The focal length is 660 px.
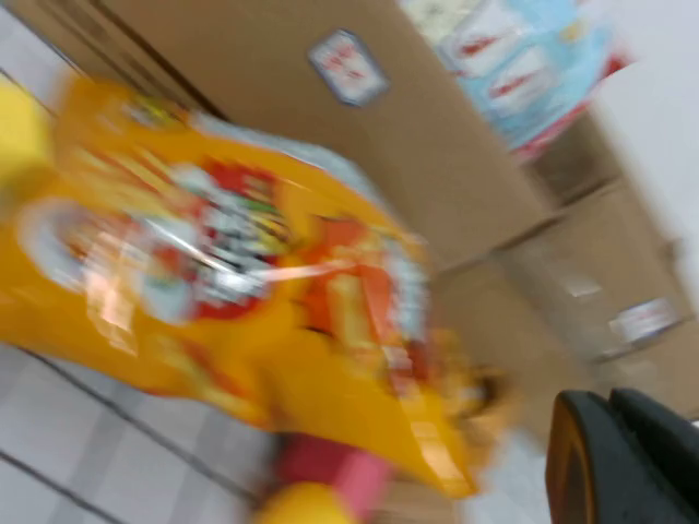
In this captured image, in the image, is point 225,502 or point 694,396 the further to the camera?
point 694,396

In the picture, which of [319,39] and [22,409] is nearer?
[22,409]

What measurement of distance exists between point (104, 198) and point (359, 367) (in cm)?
12.6

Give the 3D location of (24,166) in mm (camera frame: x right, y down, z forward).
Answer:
(-122, -40, 253)

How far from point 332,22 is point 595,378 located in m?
0.397

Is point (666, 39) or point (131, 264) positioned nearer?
point (131, 264)

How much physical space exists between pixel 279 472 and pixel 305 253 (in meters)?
0.123

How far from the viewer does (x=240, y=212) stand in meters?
0.280

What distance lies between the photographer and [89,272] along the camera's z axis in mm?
244

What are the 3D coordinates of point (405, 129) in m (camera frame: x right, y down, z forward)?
(0.034, -0.081, 0.377)

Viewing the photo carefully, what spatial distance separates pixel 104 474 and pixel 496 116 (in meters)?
0.284

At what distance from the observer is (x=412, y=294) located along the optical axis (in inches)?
12.43

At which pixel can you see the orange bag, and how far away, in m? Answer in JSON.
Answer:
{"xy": [220, 250], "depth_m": 0.267}

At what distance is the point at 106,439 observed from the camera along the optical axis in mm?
272

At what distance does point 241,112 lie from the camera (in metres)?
0.375

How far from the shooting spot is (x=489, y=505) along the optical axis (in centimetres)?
52.7

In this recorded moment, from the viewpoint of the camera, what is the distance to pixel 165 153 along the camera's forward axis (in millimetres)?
281

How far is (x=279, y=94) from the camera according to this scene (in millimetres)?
365
